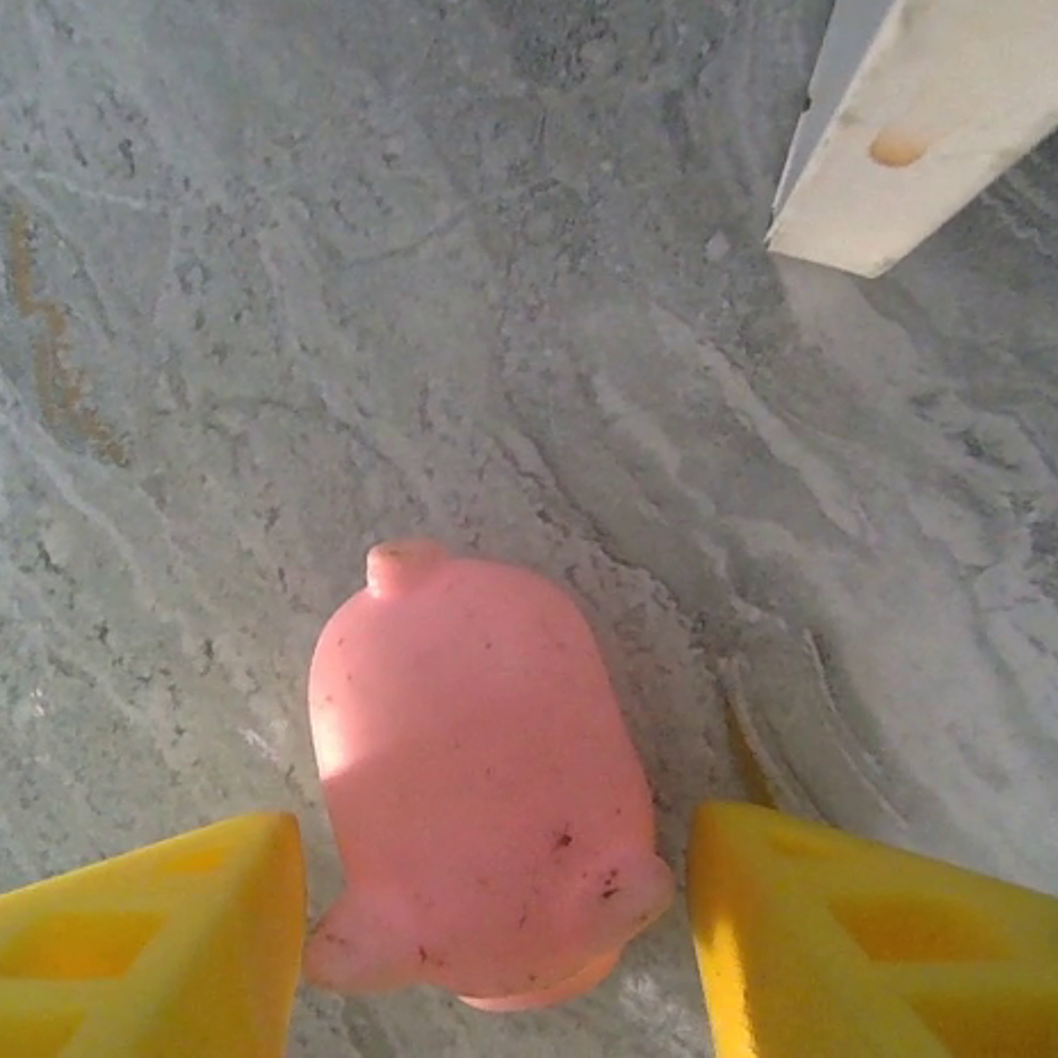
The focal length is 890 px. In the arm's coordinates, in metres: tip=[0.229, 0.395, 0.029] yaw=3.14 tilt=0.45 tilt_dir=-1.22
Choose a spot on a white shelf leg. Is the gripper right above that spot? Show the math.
White shelf leg: at (988, 103)
Spot straight below the gripper: (496, 848)
Error right in the picture: about 0.035 m
Error up in the picture: about 0.058 m
Picture right, in the arm's axes = (cos(yaw), sin(yaw)) = (cos(3.14), sin(3.14)) = (-1.000, 0.002)
Picture up, in the arm's axes = (-sin(yaw), cos(yaw)) = (-0.002, -1.000)
Move = error right * picture right + error up * picture up = 0.035 * (-1.000, 0.002) + 0.058 * (-0.002, -1.000) = (-0.035, -0.058) m
Goal = tip + move = (0.229, 0.395) + (-0.035, -0.058) = (0.194, 0.337) m
Distance to move = sqrt((-0.035)^2 + (-0.058)^2) = 0.068 m
Lined up (within 0.02 m)? 0.068 >= 0.02, so no
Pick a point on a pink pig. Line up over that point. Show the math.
Pink pig: at (473, 785)
Spot straight below the gripper: (496, 848)
Error right in the picture: about 0.001 m
Error up in the picture: about 0.011 m
Picture right, in the arm's axes = (cos(yaw), sin(yaw)) = (cos(3.14), sin(3.14)) = (-1.000, 0.002)
Picture up, in the arm's axes = (-sin(yaw), cos(yaw)) = (-0.002, -1.000)
Move = error right * picture right + error up * picture up = 0.001 * (-1.000, 0.002) + 0.011 * (-0.002, -1.000) = (-0.001, -0.011) m
Goal = tip + move = (0.229, 0.395) + (-0.001, -0.011) = (0.228, 0.384) m
Distance to move = sqrt((-0.001)^2 + (-0.011)^2) = 0.011 m
Lined up before the move (within 0.02 m)? 0.011 < 0.02, so yes
